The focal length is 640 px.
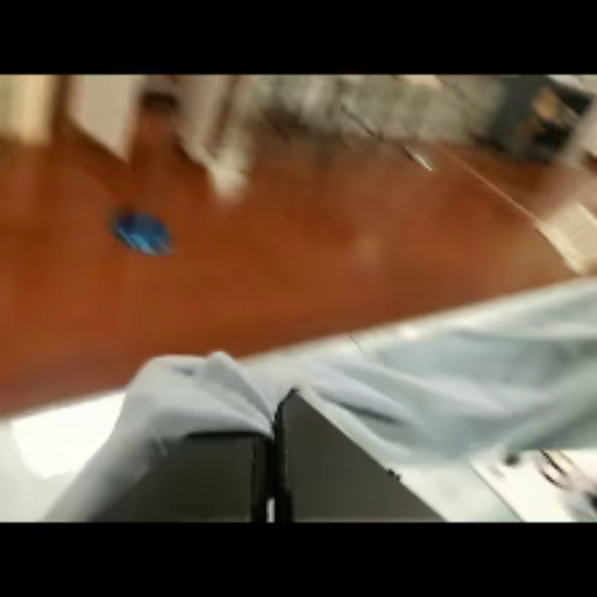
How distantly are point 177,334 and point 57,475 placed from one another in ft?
1.058

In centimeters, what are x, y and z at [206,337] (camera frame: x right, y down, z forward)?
(-11.4, 4.5, 102.2)

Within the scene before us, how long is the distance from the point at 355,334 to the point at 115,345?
0.467 m

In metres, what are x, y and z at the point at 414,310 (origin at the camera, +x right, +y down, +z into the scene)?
(0.286, 0.003, 1.346)

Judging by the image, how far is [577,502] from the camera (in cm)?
104.0

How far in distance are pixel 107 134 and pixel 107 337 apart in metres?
0.622

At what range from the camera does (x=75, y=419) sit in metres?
0.794

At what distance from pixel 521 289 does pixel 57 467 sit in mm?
1292

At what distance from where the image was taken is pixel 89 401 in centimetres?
82.7

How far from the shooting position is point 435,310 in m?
1.381

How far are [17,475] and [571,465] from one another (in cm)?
90.7

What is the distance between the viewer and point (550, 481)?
1.062m

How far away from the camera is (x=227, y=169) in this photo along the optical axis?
1524 millimetres

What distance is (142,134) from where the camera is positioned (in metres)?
1.486

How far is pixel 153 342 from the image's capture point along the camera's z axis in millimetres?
963

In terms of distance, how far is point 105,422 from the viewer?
2.653 ft

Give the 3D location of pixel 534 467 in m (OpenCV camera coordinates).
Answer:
(0.429, 0.267, 1.074)

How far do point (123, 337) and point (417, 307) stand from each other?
0.667 metres
